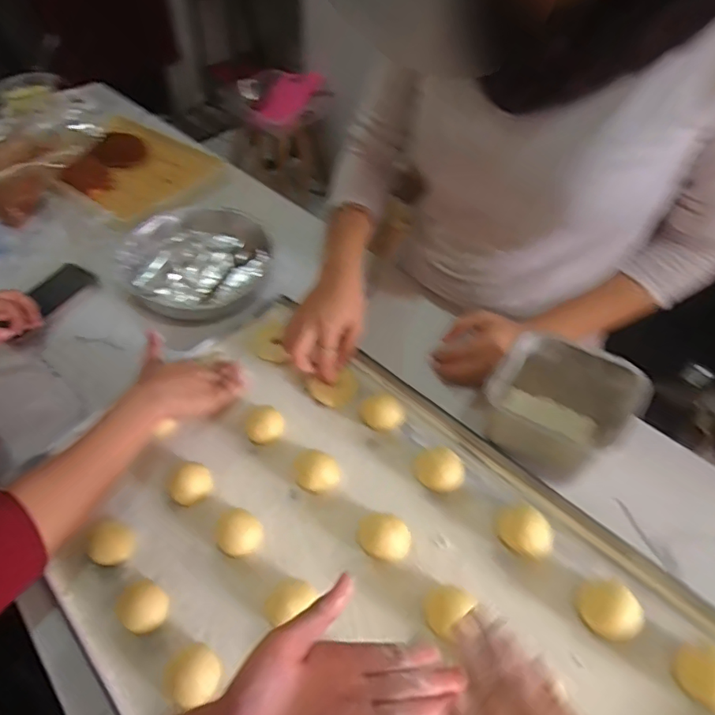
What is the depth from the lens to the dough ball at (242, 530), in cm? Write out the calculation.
Edge pixels: (238, 508), (238, 557)
Real size across the view ≈ 4.8 cm
Size in the image = 557 - 508 = 49 px
Focal length ≈ 540 px
Depth = focal length * real size / size in the image = 540 * 4.8 / 49 = 52.9 cm
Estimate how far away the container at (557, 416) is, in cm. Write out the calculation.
Edge pixels: (600, 350), (517, 462)
Real size across the view ≈ 14.1 cm
Size in the image = sqrt((600 - 517)^2 + (462 - 350)^2) = 139 px
Depth = focal length * real size / size in the image = 540 * 14.1 / 139 = 54.8 cm
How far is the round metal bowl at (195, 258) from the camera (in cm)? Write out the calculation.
Edge pixels: (117, 260), (272, 260)
Real size across the view ≈ 22.5 cm
Size in the image = 272 - 117 = 155 px
Depth = focal length * real size / size in the image = 540 * 22.5 / 155 = 78.4 cm
